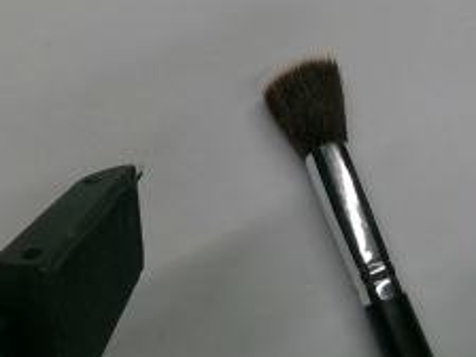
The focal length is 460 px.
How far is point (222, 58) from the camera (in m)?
0.164
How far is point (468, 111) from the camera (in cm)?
15.8
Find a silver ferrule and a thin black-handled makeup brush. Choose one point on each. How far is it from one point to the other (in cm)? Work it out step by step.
Silver ferrule: pixel (330, 168), depth ≈ 13.9 cm
Thin black-handled makeup brush: pixel (304, 98), depth ≈ 14.5 cm
Offset in the image plane ≈ 2.3 cm
Depth offset = 14.5 - 13.9 = 0.6 cm
Distance = √(offset in the image plane² + depth offset²) = √(2.3² + 0.6²) = 2.4 cm
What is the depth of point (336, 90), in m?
0.150
